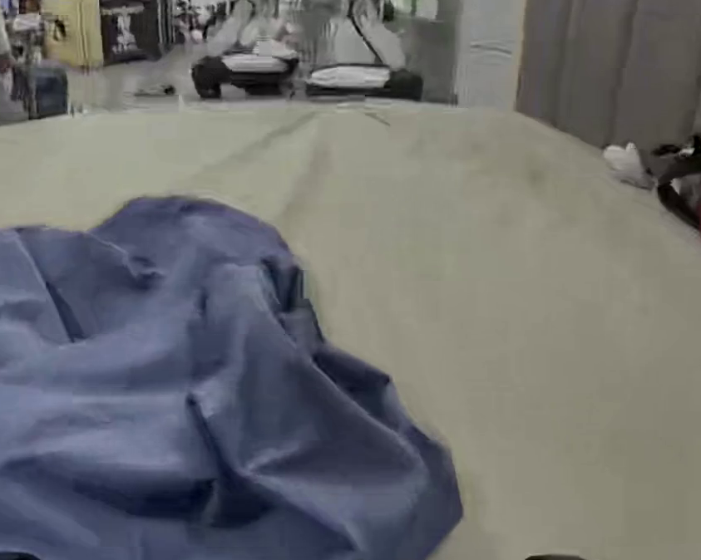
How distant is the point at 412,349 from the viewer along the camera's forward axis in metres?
0.244

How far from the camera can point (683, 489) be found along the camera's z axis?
0.175m

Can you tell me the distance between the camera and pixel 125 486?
13.0 centimetres

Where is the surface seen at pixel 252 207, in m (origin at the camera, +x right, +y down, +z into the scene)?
(-0.081, -0.062, 0.390)

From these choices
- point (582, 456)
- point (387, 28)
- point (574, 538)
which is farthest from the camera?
point (387, 28)

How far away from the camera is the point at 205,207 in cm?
29.2

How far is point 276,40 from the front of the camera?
351.6 cm

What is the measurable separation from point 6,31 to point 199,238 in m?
1.261

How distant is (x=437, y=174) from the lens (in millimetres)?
511

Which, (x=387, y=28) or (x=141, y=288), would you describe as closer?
(x=141, y=288)

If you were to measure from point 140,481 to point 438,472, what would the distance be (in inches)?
4.27

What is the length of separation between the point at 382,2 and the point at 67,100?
6.338 feet

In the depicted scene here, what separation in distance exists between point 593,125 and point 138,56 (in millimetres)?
6409

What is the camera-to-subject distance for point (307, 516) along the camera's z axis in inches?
5.21

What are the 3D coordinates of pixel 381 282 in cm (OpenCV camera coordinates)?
(2.0, 0.1, 30.0)

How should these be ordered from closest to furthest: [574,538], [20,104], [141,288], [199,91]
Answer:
[574,538] < [141,288] < [20,104] < [199,91]

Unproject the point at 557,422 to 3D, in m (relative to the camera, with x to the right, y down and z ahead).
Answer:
(0.101, 0.065, 0.208)

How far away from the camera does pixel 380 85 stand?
2.643 m

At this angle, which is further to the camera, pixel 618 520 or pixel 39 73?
pixel 39 73

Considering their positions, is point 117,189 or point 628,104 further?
point 628,104

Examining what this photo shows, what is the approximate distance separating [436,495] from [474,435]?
0.045 m

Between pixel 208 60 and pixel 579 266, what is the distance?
3539mm

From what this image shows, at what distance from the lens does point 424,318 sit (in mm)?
270
